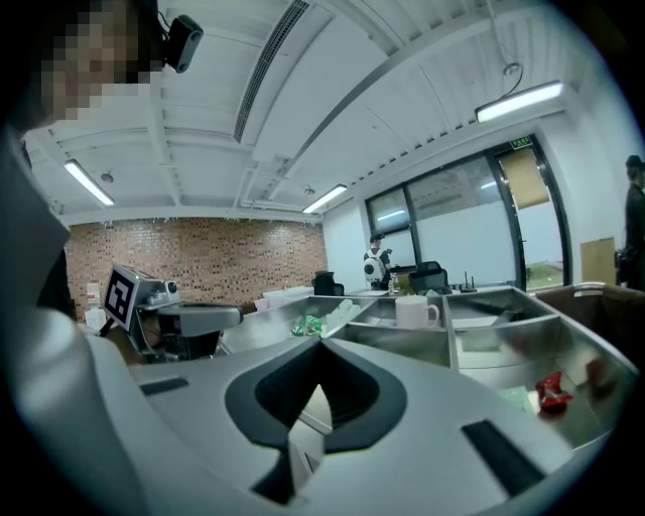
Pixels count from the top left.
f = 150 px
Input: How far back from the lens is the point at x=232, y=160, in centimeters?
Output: approx. 190.5 cm
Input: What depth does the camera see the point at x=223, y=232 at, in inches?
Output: approx. 114.6 in
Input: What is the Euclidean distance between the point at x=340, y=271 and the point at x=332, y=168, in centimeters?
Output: approx. 237.4 cm
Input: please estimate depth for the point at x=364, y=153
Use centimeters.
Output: approx. 220.0 cm
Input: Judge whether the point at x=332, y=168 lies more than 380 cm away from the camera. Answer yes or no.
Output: no
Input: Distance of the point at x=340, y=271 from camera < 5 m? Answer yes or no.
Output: yes
